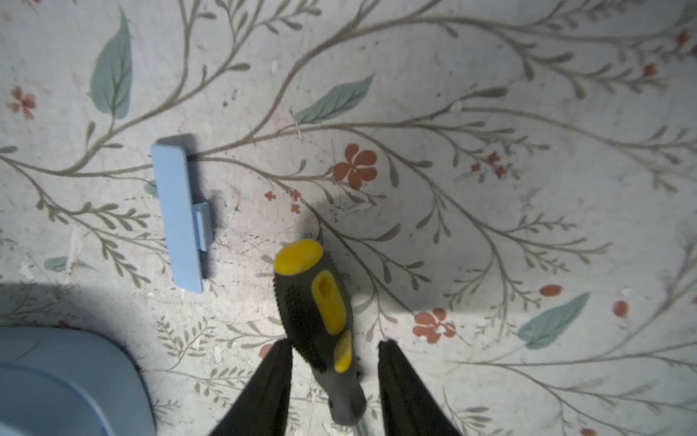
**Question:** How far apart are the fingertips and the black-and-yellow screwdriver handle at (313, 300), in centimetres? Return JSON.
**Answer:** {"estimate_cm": 2.4}

